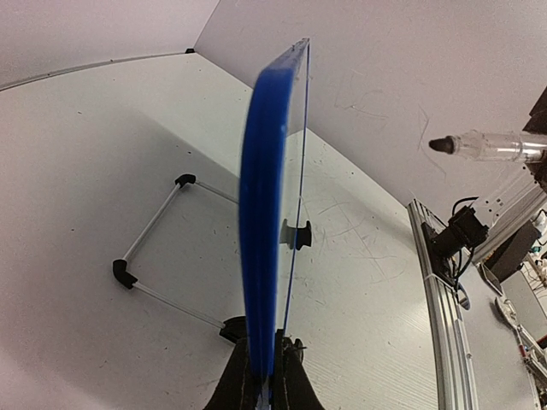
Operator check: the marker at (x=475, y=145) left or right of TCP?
Right
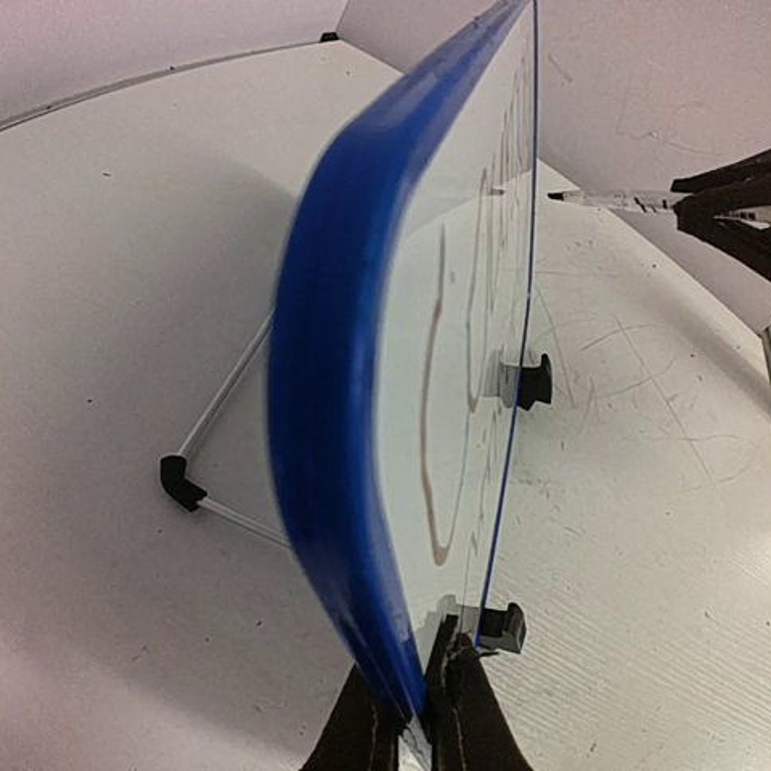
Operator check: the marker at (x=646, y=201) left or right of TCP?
Right
